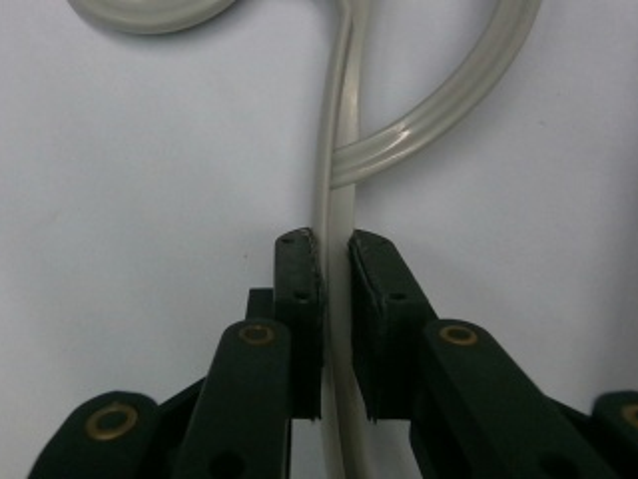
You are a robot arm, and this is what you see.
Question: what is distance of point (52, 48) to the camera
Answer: Somewhere near 11.8 centimeters.

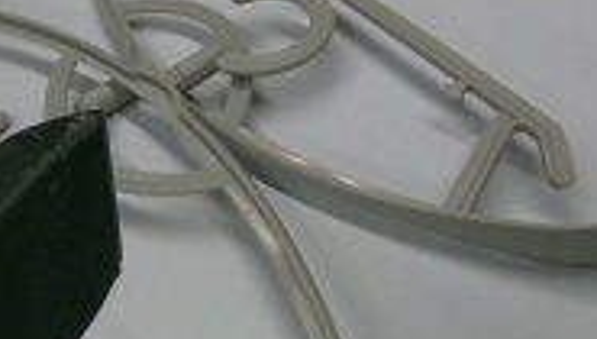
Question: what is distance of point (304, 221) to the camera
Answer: Somewhere near 26.9 centimeters.

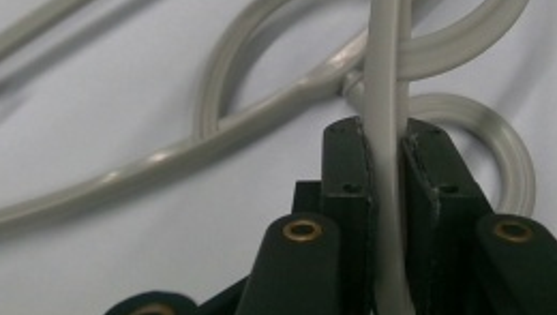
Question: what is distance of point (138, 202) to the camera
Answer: Somewhere near 18.0 centimeters.

